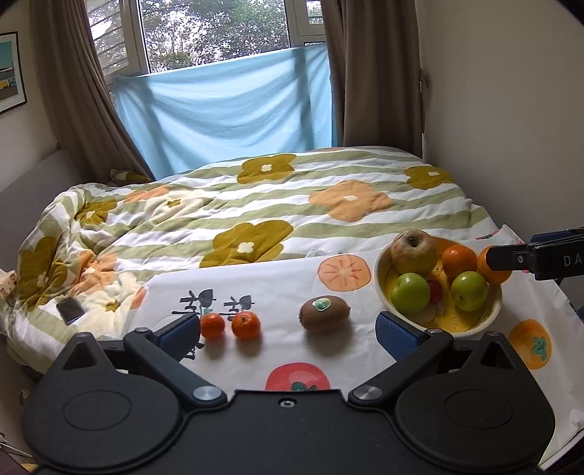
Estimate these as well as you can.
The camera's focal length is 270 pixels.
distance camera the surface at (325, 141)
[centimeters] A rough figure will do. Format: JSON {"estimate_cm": 159}
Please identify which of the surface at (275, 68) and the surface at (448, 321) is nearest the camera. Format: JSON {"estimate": "surface at (448, 321)"}
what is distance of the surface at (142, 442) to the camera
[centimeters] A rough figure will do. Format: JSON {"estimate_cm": 4}
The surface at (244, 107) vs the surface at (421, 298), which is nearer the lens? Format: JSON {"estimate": "surface at (421, 298)"}
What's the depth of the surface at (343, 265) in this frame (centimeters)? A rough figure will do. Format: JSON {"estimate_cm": 43}
